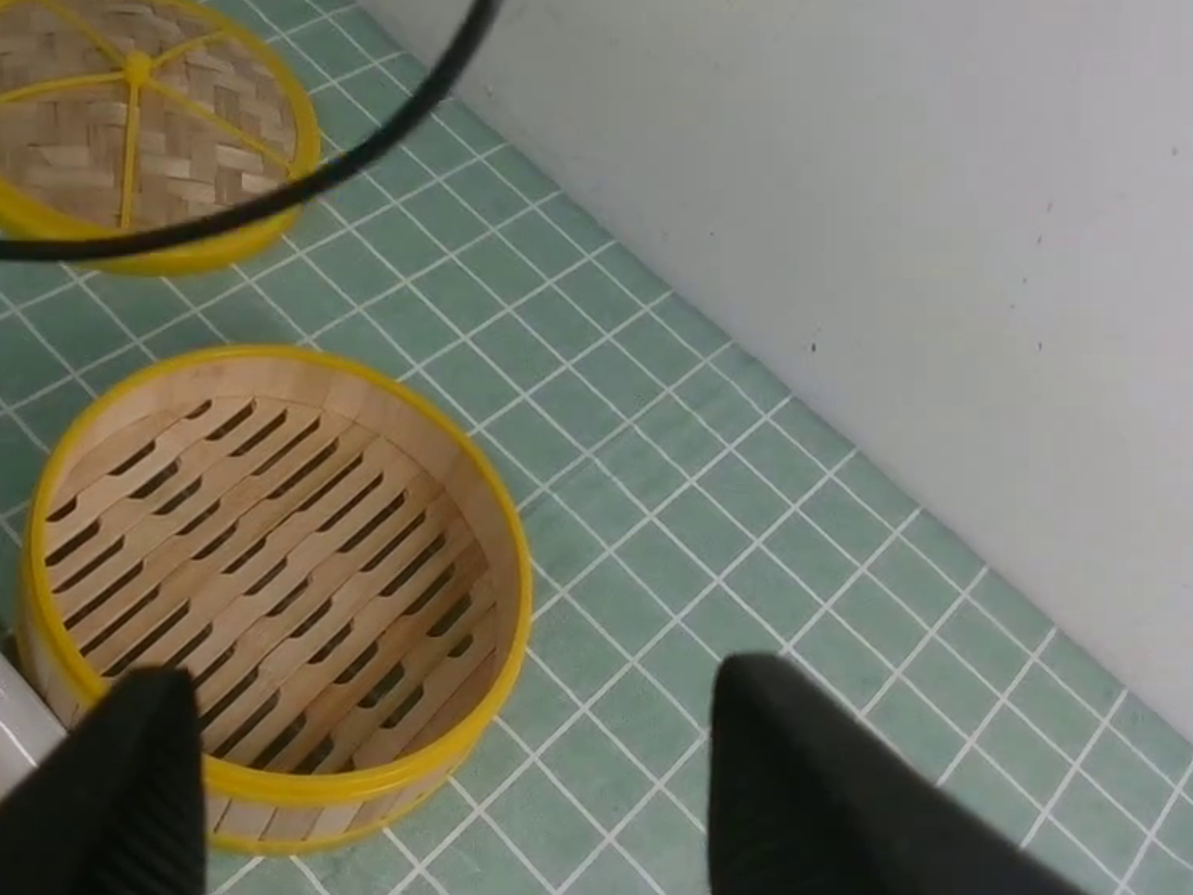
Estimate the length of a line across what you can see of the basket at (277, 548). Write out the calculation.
Actual size: about 22.2 cm
Edges: (73, 424), (474, 744)
Apparent size = sqrt((474 - 73)^2 + (744 - 424)^2) = 513 px
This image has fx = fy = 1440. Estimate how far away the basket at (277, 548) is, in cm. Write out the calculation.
Distance from the camera = focal length * actual size / apparent size = 1440 * 22.2 / 513 = 62.3 cm
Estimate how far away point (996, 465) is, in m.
0.809
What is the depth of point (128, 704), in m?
0.107
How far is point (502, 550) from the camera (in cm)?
67.6
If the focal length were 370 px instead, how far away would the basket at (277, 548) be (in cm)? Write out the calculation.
Distance from the camera = focal length * actual size / apparent size = 370 * 22.2 / 513 = 16.0 cm
